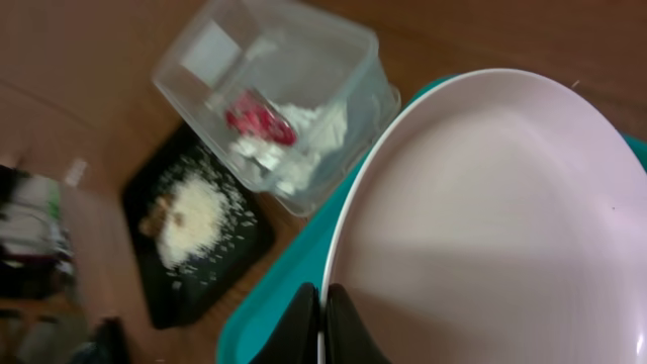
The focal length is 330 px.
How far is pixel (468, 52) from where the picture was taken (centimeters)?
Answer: 36.4cm
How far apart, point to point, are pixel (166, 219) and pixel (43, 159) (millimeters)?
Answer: 413mm
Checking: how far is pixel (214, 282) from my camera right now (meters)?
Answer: 0.388m
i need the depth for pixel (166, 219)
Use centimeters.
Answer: 49.5cm
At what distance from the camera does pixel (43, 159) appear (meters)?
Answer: 0.686m
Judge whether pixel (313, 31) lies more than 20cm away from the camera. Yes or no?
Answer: Yes
